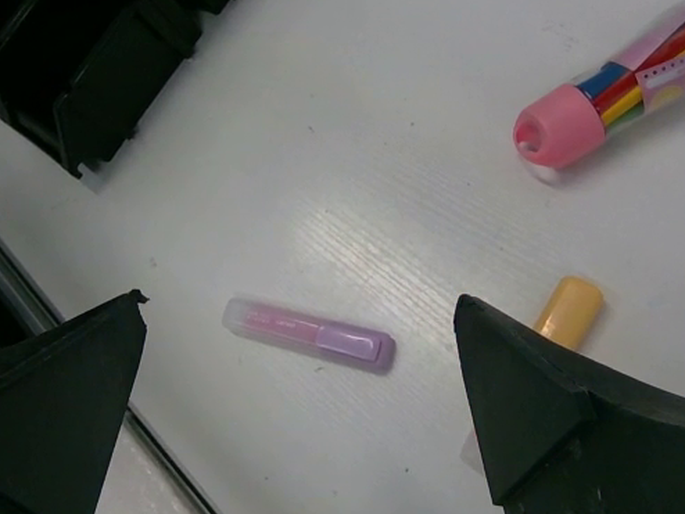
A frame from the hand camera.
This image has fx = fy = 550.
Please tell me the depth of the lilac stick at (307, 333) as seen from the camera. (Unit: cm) 34.5 cm
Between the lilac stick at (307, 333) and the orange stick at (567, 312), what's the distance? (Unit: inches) 6.0 in
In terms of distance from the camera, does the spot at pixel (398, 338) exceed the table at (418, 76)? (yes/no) No
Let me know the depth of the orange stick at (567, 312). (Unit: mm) 297 mm
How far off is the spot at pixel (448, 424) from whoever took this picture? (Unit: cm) 31.5 cm
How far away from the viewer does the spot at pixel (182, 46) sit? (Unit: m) 0.459 m
